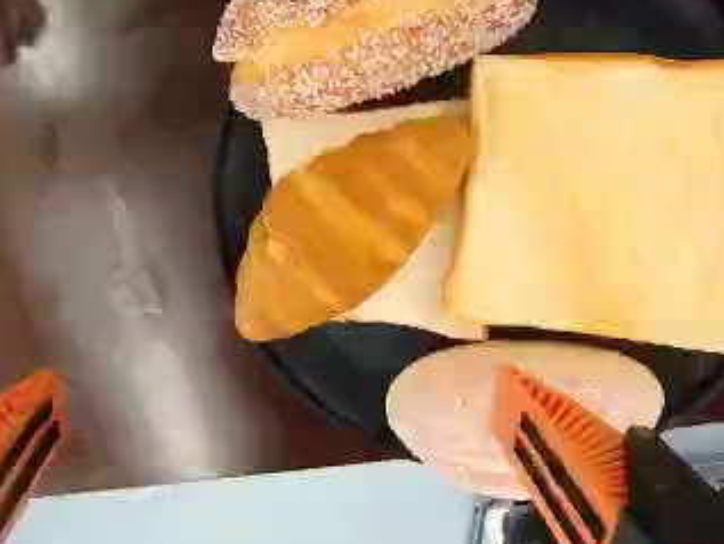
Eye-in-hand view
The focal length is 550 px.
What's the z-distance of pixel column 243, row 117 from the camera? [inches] 11.1in
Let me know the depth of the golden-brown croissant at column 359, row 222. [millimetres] 225mm
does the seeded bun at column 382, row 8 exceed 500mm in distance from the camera No
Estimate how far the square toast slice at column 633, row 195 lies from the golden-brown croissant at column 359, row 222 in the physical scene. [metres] 0.101m
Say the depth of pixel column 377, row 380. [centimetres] 29.4cm
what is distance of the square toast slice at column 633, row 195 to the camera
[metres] 0.218m
